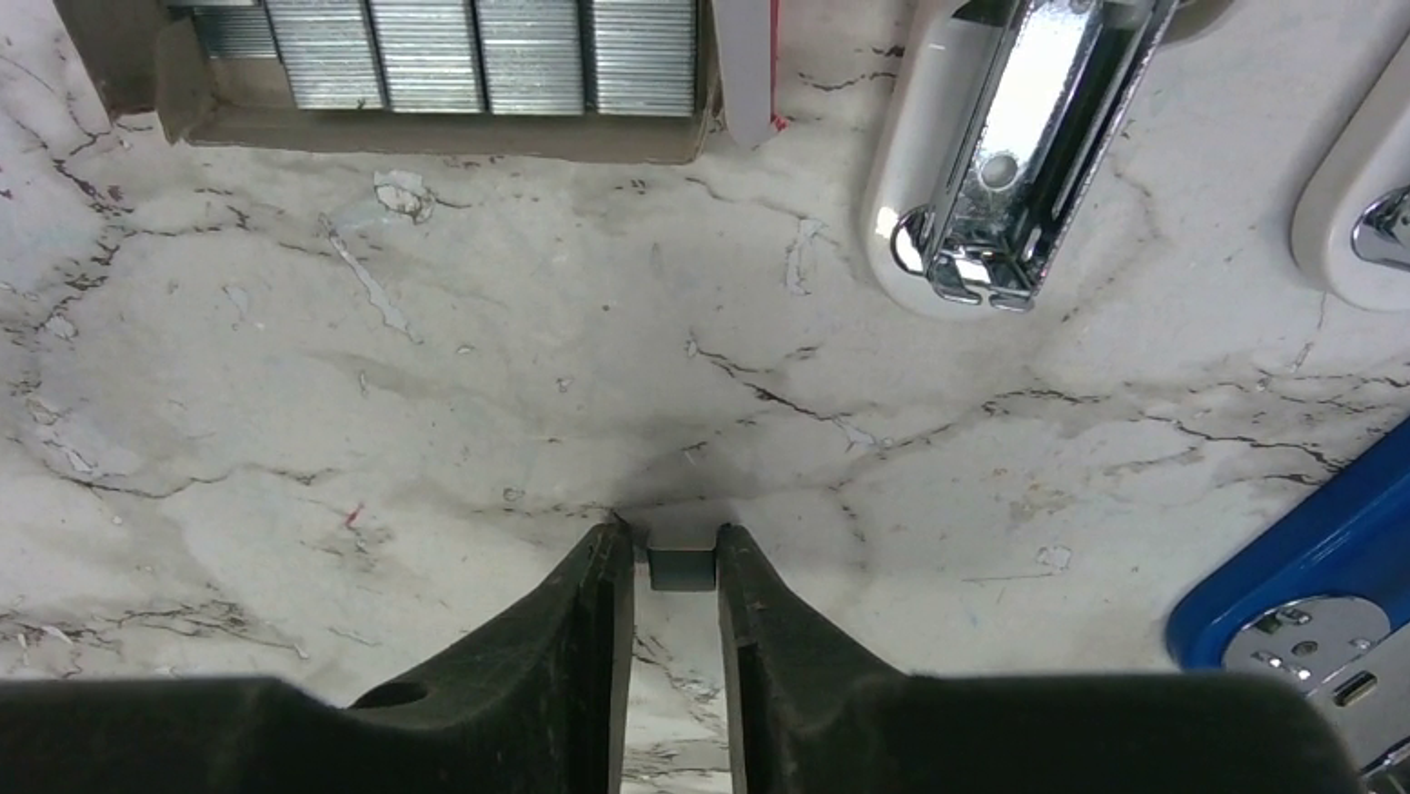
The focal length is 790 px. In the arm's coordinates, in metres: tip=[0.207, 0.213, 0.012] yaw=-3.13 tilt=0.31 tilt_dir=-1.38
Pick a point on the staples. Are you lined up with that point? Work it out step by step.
Staples: pixel (455, 44)
Where the gripper would land: (674, 540)
Error right in the image ~ -0.024 m
Error up in the image ~ 0.086 m
Image right, in the arm's axes = (cos(yaw), sin(yaw)) = (cos(-3.13), sin(-3.13)) = (-1.000, -0.012)
Image up, in the arm's axes = (-sin(yaw), cos(yaw)) = (0.012, -1.000)
Move = error right * image right + error up * image up = -0.024 * (-1.000, -0.012) + 0.086 * (0.012, -1.000) = (0.025, -0.086) m
Goal = tip + move = (0.207, 0.213) + (0.025, -0.086) = (0.232, 0.127) m
Distance to move = sqrt(0.025**2 + (-0.086)**2) = 0.090 m
Lined up (within 0.02 m)? 0.090 >= 0.02, so no
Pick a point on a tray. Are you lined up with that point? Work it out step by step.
Tray: pixel (382, 124)
Where the gripper would land: (674, 540)
Error right in the image ~ -0.036 m
Error up in the image ~ 0.076 m
Image right, in the arm's axes = (cos(yaw), sin(yaw)) = (cos(-3.13), sin(-3.13)) = (-1.000, -0.012)
Image up, in the arm's axes = (-sin(yaw), cos(yaw)) = (0.012, -1.000)
Move = error right * image right + error up * image up = -0.036 * (-1.000, -0.012) + 0.076 * (0.012, -1.000) = (0.037, -0.076) m
Goal = tip + move = (0.207, 0.213) + (0.037, -0.076) = (0.244, 0.137) m
Distance to move = sqrt(0.037**2 + (-0.076)**2) = 0.085 m
Lined up (within 0.02 m)? 0.085 >= 0.02, so no
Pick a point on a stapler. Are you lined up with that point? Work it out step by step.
Stapler: pixel (1363, 527)
Where the gripper would land: (674, 540)
Error right in the image ~ 0.118 m
Error up in the image ~ 0.012 m
Image right, in the arm's axes = (cos(yaw), sin(yaw)) = (cos(-3.13), sin(-3.13)) = (-1.000, -0.012)
Image up, in the arm's axes = (-sin(yaw), cos(yaw)) = (0.012, -1.000)
Move = error right * image right + error up * image up = 0.118 * (-1.000, -0.012) + 0.012 * (0.012, -1.000) = (-0.118, -0.013) m
Goal = tip + move = (0.207, 0.213) + (-0.118, -0.013) = (0.089, 0.200) m
Distance to move = sqrt((-0.118)**2 + (-0.013)**2) = 0.119 m
Lined up (within 0.02 m)? 0.119 >= 0.02, so no
